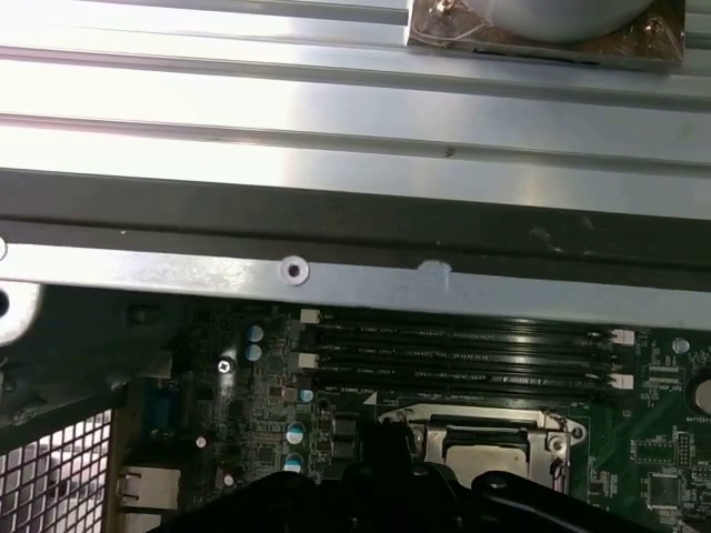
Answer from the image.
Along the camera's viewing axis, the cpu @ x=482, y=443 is 210 mm out.
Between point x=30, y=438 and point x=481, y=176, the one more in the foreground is point x=30, y=438.
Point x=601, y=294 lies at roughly 73 mm from the camera.
